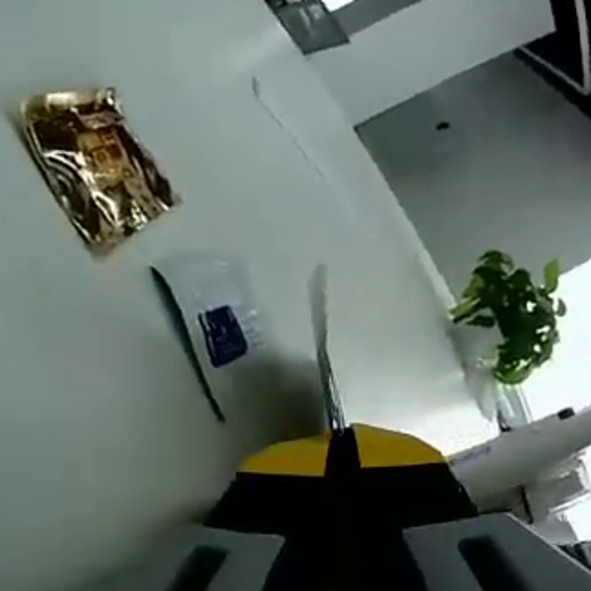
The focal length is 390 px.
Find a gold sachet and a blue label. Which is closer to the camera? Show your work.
Gold sachet: at (94, 171), depth ≈ 12.2 cm
Blue label: at (213, 333), depth ≈ 14.7 cm
Compare the depths: 12.2 < 14.7
Closer to the camera: gold sachet
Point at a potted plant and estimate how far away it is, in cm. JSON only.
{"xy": [515, 321], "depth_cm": 91.9}
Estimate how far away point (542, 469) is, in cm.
16.4
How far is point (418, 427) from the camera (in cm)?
33.4
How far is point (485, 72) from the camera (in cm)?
350.8
